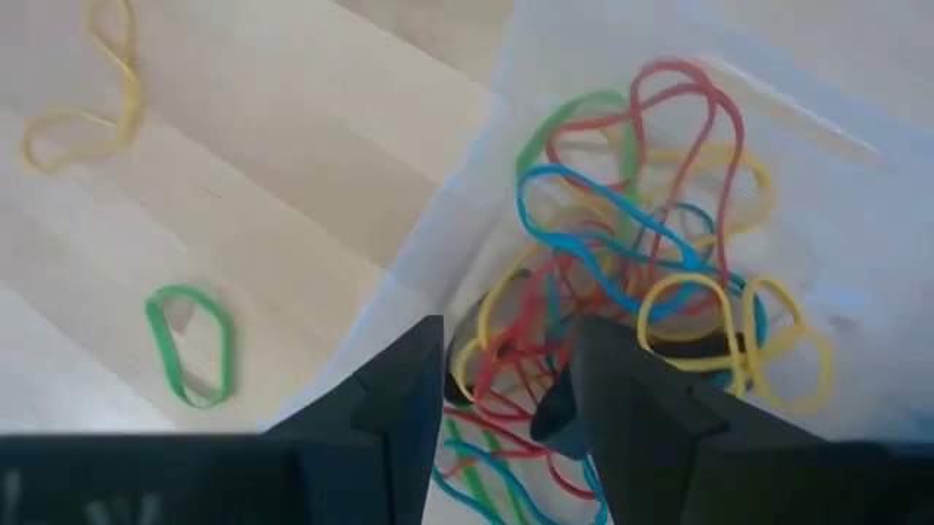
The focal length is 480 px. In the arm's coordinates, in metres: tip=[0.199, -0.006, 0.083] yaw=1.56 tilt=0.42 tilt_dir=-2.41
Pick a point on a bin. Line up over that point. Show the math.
Bin: at (874, 232)
Spot straight below the gripper: (550, 302)
Error right in the picture ≈ 0.112 m
Error up in the picture ≈ 0.026 m
Picture right, in the arm's axes = (cos(yaw), sin(yaw)) = (cos(1.56), sin(1.56)) = (0.011, 1.000)
Picture up, in the arm's axes = (-sin(yaw), cos(yaw)) = (-1.000, 0.011)
Move = error right × picture right + error up × picture up = 0.112 × (0.011, 1.000) + 0.026 × (-1.000, 0.011) = (-0.025, 0.112) m
Goal = tip + move = (0.199, -0.006) + (-0.025, 0.112) = (0.174, 0.106) m
Distance to move = √((-0.025)² + 0.112²) = 0.115 m
Lined up before moving (within 0.02 m)? 0.115 ≥ 0.02, so no
